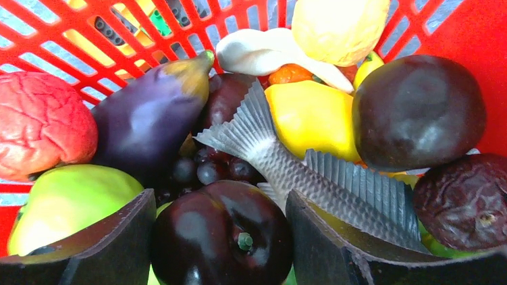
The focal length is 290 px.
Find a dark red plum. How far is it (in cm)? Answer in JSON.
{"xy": [218, 250], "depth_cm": 11.1}
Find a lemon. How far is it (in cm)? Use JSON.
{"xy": [313, 114], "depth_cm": 18.7}
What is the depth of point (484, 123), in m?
0.136
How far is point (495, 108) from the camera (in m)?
0.139
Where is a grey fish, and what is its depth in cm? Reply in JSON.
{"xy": [306, 169], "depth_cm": 18.0}
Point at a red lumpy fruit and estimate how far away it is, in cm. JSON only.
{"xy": [32, 123], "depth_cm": 15.6}
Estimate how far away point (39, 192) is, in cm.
15.2
